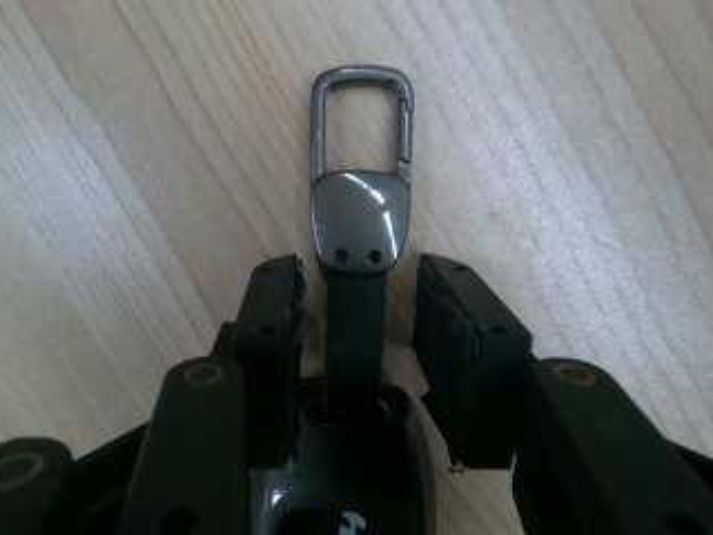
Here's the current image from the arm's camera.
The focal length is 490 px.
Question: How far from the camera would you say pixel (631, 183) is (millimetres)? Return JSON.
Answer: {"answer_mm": 108}

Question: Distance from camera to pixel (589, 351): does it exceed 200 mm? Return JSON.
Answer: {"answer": false}

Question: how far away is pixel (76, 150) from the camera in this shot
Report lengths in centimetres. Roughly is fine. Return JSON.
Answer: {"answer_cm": 11}

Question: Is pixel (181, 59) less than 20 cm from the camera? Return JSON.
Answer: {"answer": true}

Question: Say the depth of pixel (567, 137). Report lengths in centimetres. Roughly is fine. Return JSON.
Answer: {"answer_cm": 11}

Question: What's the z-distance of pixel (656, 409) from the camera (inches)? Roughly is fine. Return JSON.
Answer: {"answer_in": 5}

